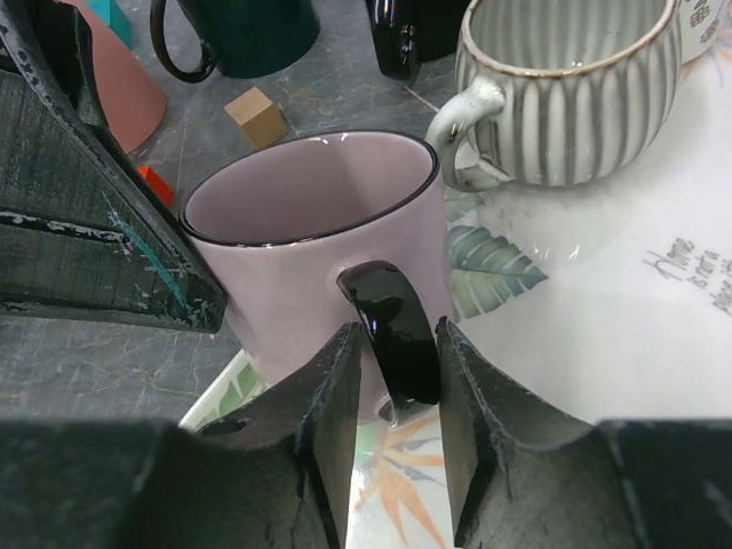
Question: Would the pink cup get closer to the centre if the camera's view shifted right? Answer in JSON.
Answer: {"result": "no"}

Question: Tapping the grey mug @ (x=567, y=90) on its left side as the camera sees it: will that move the grey mug @ (x=567, y=90) away from the black mug @ (x=412, y=36)? Answer in JSON.
Answer: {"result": "yes"}

Question: Loading items starting from the right side of the image, is the black mug @ (x=412, y=36) loaded after or before the pink cup? Answer in JSON.
Answer: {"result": "before"}

Question: Of the right or left border of the picture, which does the teal mug @ (x=247, y=30) sit away from? Answer in JSON.
Answer: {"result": "right"}

Question: Would the lens need a longer focus distance for the teal mug @ (x=247, y=30) than for the handle? Answer in JSON.
Answer: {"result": "yes"}

Question: Sweeping a vertical line from the image's left edge toward its right, would it reach the grey mug @ (x=567, y=90) before the handle? Answer in JSON.
Answer: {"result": "no"}

